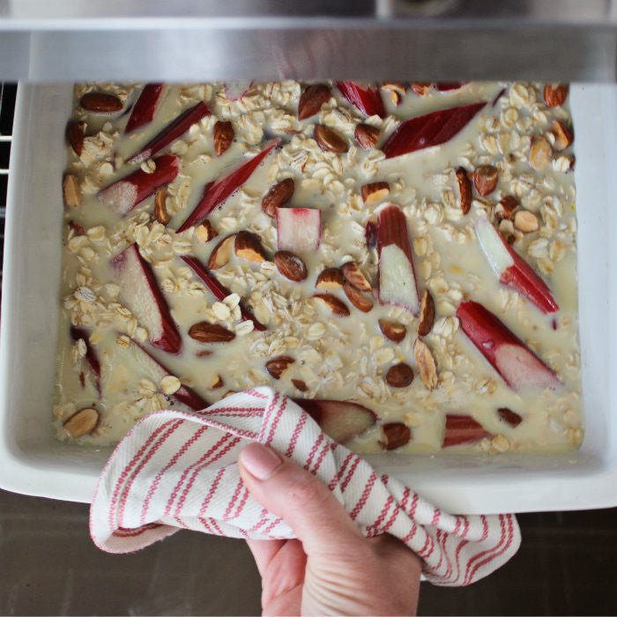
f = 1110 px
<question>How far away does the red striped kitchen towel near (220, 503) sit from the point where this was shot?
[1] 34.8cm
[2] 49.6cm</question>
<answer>2</answer>
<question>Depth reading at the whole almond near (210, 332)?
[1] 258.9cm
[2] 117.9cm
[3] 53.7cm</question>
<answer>3</answer>
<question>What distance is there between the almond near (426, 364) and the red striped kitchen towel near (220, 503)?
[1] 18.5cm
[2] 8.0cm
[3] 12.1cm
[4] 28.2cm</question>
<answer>3</answer>
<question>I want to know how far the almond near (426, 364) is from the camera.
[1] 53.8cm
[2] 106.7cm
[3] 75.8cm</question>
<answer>1</answer>
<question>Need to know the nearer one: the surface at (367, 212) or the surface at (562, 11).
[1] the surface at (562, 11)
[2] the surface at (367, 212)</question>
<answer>1</answer>
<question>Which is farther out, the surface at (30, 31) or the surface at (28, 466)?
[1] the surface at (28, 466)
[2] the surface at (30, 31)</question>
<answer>1</answer>
